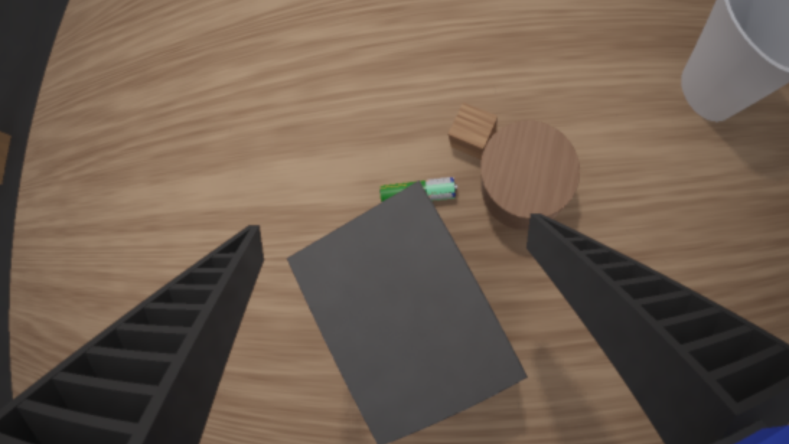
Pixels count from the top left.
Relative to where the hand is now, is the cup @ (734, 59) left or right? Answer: Easy: right.
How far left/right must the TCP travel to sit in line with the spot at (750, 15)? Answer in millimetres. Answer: 251 millimetres to the right, approximately.
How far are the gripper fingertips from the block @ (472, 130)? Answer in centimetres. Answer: About 13.8 centimetres from the block @ (472, 130).
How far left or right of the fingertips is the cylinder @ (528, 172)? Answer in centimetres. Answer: Roughly 8.3 centimetres to the right for the cylinder @ (528, 172).
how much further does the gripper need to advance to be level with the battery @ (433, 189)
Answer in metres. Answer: The battery @ (433, 189) is 0.120 metres ahead.
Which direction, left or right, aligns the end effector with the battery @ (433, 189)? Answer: right
